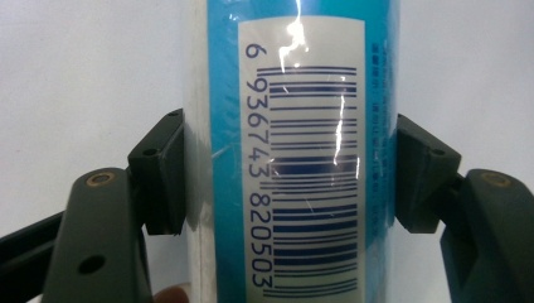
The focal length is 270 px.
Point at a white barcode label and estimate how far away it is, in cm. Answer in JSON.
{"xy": [301, 53], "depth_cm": 6.4}
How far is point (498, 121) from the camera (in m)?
0.13
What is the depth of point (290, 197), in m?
0.07
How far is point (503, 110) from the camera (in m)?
0.13
